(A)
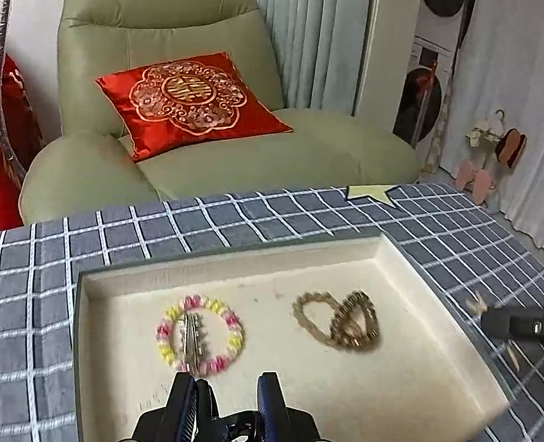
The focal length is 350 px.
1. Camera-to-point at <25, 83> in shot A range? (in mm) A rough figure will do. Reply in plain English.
The point at <25, 83> in shot A sits about 1098 mm away.
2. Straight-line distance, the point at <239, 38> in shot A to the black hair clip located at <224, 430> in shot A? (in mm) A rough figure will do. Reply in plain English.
They're about 1278 mm apart.
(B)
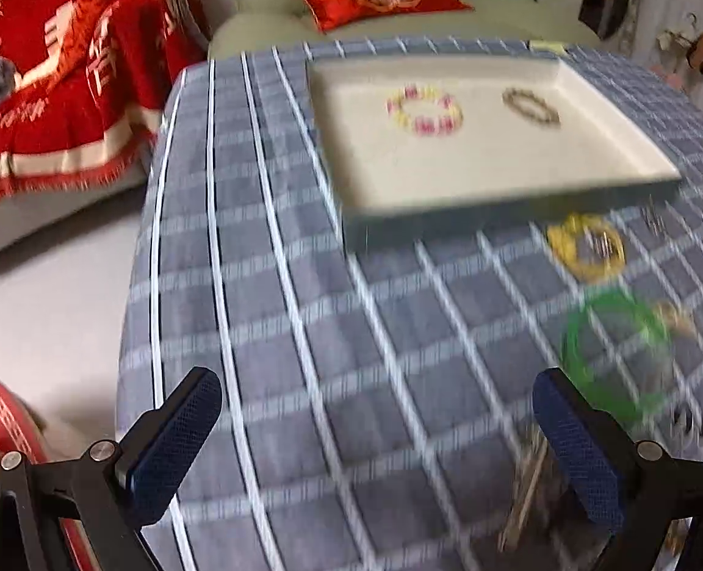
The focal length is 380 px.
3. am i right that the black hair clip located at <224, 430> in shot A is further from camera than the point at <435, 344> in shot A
No.
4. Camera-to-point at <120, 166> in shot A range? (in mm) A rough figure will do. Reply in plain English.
Around 641 mm.
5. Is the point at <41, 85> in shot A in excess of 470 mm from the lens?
Yes.
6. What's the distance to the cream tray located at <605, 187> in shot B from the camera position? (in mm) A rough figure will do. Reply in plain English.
Approximately 192 mm.
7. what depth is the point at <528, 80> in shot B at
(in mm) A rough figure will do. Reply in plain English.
About 335 mm from the camera.
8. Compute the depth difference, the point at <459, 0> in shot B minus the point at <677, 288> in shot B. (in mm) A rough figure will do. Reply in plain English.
By about 572 mm.
